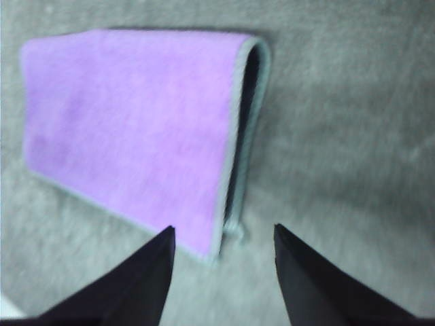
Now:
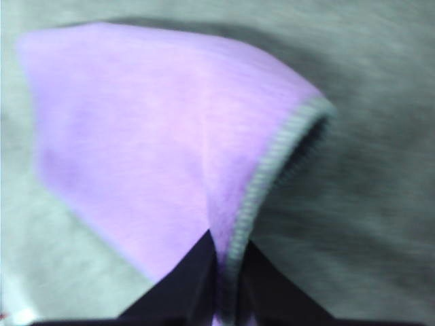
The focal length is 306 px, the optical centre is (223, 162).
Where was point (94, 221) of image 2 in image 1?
[86, 188]
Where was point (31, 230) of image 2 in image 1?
[13, 221]
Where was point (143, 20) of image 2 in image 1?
[130, 28]
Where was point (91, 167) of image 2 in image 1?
[83, 143]
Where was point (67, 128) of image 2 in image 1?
[62, 115]
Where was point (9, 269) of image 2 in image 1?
out of view
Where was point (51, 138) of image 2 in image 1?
[45, 126]
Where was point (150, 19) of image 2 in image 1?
[135, 27]
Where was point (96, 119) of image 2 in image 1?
[89, 103]
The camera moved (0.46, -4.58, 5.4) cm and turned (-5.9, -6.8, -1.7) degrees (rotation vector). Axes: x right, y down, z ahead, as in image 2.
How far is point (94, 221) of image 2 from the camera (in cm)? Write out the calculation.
In image 1: (86, 188)
Lens distortion: small
With the camera's turn undone = (86, 188) rotated by (5.9, 6.8, 1.7) degrees = (128, 153)
Shift in y = 153 - 221 = -68 px
Pixels from centre = 153 - 162 = -9 px
Depth = (focal length · move down - pixels from centre · move ahead) / shift = (306 · (-4.58) - (-9) · 5.4) / (-68) = (-1401.48 - (-48.6)) / (-68) = -1352.88 / (-68) = 19.9 cm
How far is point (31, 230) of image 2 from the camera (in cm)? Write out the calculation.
In image 1: (13, 221)
Lens distortion: small
With the camera's turn undone = (13, 221) rotated by (5.9, 6.8, 1.7) degrees = (64, 181)
Shift in y = 181 - 230 = -49 px
Pixels from centre = 181 - 162 = 19 px
Depth = (focal length · move down - pixels from centre · move ahead) / shift = (306 · (-4.58) - 19 · 5.4) / (-49) = (-1401.48 - 102.6) / (-49) = -1504.08 / (-49) = 30.7 cm
